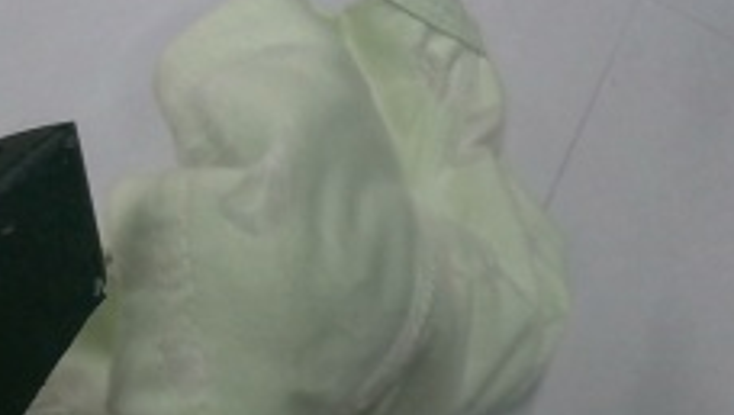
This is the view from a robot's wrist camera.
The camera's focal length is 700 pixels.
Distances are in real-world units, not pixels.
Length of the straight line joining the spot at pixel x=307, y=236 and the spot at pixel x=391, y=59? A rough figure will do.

~7 centimeters.

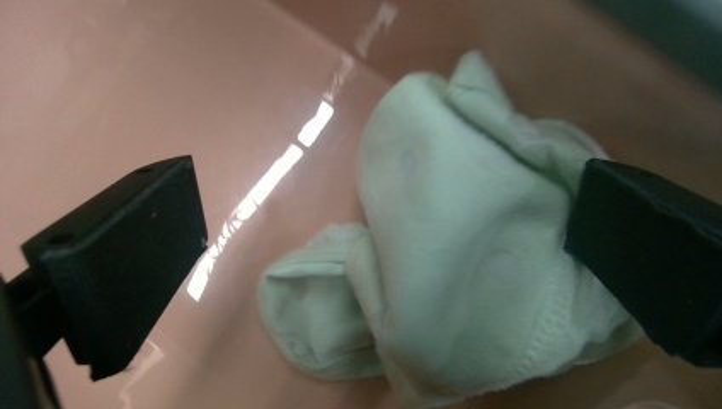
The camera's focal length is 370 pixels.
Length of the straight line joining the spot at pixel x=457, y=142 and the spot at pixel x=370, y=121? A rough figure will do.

~2 centimeters.

